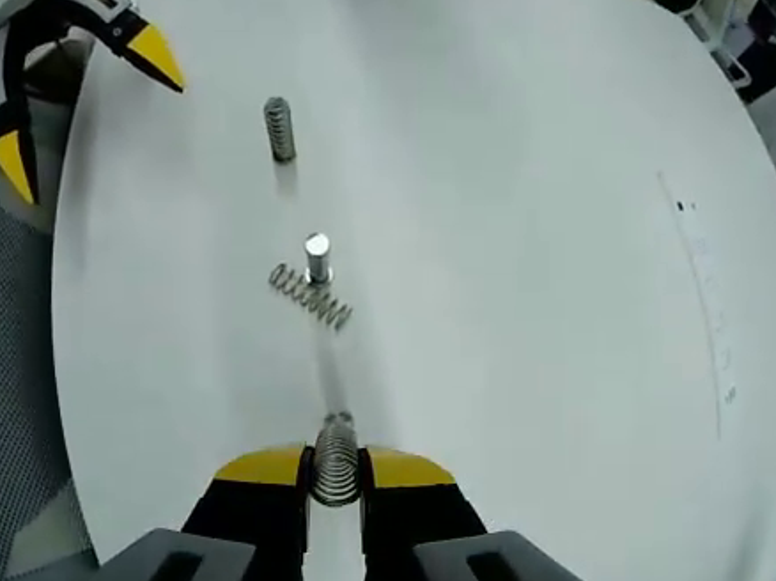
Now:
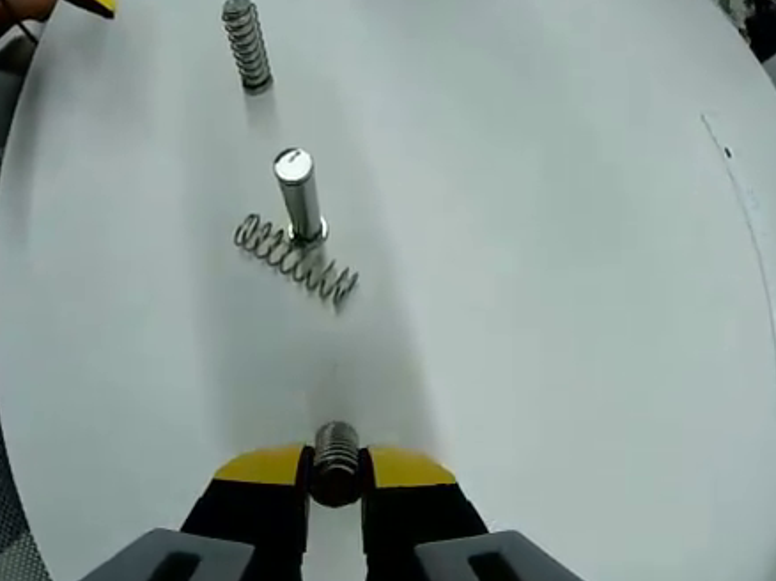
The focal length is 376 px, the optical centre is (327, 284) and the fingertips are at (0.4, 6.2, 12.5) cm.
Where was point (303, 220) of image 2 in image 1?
[318, 272]
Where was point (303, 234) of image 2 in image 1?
[317, 278]
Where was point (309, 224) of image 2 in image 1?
[321, 273]
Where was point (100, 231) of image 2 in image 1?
[156, 264]
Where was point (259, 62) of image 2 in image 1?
[288, 144]
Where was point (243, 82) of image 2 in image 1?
[274, 155]
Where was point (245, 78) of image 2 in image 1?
[275, 153]
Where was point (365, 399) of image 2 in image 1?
[356, 408]
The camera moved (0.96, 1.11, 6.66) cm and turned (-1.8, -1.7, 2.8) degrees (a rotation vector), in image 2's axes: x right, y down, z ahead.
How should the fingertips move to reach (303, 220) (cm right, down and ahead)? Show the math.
In image 1: (318, 272)
Lens distortion: small
With the camera's turn undone = (318, 272) rotated by (1.8, 1.7, -2.8) degrees = (328, 260)
Disparity in y = 260 - 220 = 40 px
Pixels from centre = 260 - 284 = -24 px
Depth = (focal length * move down - pixels from centre * move ahead) / disparity = (376 * 1.11 - (-24) * 6.66) / 40 = (417.36 - (-159.84)) / 40 = 577.2 / 40 = 14.4 cm
Right of the camera = (x - centre x) * depth / focal length = (303 - 327) * 14.4 / 376 = -0.9 cm
Down from the camera = (y - centre y) * depth / focal length = (220 - 284) * 14.4 / 376 = -2.5 cm
From the fingertips = (right, down, depth) - fingertips = (-0.9, -2.5, 14.4) - (0.4, 6.2, 12.5) = (-1.3, -8.7, 1.9) cm
Between the fingers? no
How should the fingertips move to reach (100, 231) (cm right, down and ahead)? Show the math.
In image 1: (156, 264)
Lens distortion: too large to triangulate
Estimated depth: about 16.4 cm
Right of the camera: about -11.5 cm
Down from the camera: about -2.7 cm
From the fingertips = (right, down, depth) - fingertips = (-11.5, -2.7, 16.4) - (0.4, 6.2, 12.5) = (-11.9, -8.9, 3.9) cm
Between the fingers? no
